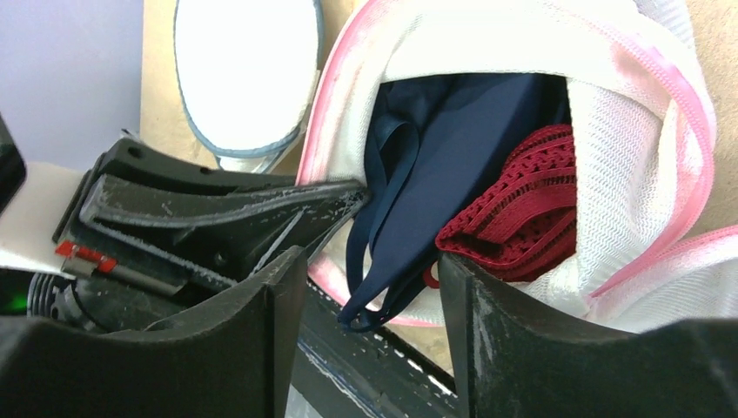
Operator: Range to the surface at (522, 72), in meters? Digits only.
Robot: 0.12
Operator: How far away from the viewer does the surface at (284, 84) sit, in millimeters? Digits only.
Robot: 284
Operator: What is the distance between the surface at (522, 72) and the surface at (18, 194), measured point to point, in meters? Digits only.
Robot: 0.19
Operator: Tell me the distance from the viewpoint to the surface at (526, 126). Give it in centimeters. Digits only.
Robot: 13
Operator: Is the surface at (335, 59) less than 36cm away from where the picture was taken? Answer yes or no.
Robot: Yes.
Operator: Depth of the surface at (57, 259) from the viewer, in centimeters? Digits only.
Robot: 14
